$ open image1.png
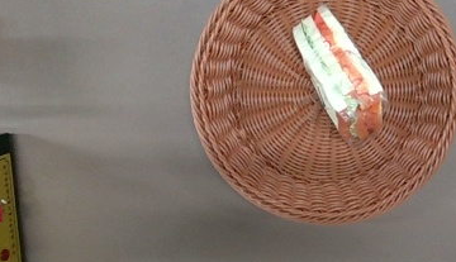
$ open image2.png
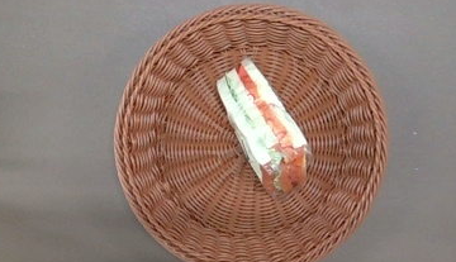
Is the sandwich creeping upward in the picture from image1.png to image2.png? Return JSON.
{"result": "no"}

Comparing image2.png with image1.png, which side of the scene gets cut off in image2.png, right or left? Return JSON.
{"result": "left"}

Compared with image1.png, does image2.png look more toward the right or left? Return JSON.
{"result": "right"}

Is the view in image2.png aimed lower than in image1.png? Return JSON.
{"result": "no"}

